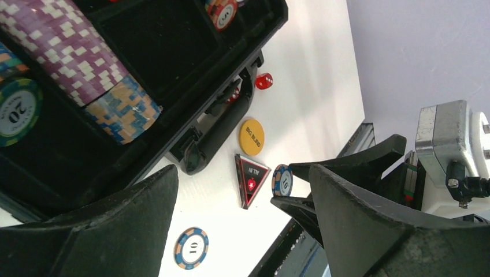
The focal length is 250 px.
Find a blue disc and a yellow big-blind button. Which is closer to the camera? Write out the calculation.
Blue disc: at (193, 242), depth: about 25.1 cm
Yellow big-blind button: at (251, 137), depth: about 32.1 cm
Depths: 25.1 < 32.1
Closer: blue disc
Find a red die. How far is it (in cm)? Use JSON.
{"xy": [264, 81], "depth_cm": 32.7}
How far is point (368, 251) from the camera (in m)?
0.08
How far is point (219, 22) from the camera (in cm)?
25.7
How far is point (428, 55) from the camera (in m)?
0.60
